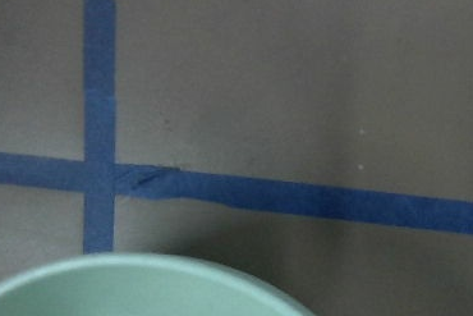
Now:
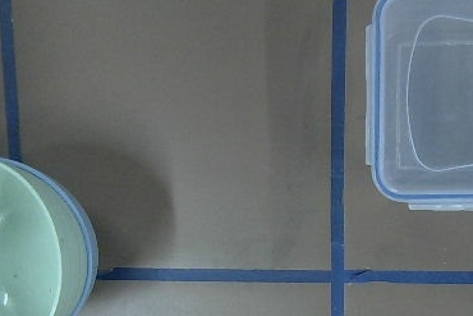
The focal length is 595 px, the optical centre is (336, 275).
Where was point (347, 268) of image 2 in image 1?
[119, 157]
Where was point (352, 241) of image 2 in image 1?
[132, 90]
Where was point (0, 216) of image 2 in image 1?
out of view
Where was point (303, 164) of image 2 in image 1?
out of view
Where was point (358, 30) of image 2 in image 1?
out of view
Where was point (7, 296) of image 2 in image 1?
out of view
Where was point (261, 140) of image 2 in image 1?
out of view
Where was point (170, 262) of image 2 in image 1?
out of view
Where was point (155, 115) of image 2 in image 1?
out of view
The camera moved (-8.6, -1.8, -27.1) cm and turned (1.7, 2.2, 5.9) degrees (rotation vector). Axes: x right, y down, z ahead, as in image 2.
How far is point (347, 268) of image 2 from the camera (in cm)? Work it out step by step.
Match in image 1: (119, 157)
Lens distortion: small
With the camera's turn undone = (119, 157) rotated by (-1.7, -2.2, -5.9) degrees = (84, 198)
Parallax in x = 84 - 347 = -263 px
Pixels from centre = 84 - 336 = -252 px
Depth = (focal length × move right - pixels from centre × move ahead) / parallax = (595 × (-8.6) - (-252) × (-27.1)) / (-263) = (-5117 - 6829.2) / (-263) = -11946.2 / (-263) = 45.4 cm
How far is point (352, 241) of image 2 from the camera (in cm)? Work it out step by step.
Match in image 1: (132, 90)
Lens distortion: small
With the camera's turn undone = (132, 90) rotated by (-1.7, -2.2, -5.9) degrees = (91, 130)
Parallax in x = 91 - 352 = -261 px
Pixels from centre = 91 - 336 = -245 px
Depth = (focal length × move right - pixels from centre × move ahead) / parallax = (595 × (-8.6) - (-245) × (-27.1)) / (-261) = (-5117 - 6639.5) / (-261) = -11756.5 / (-261) = 45.0 cm
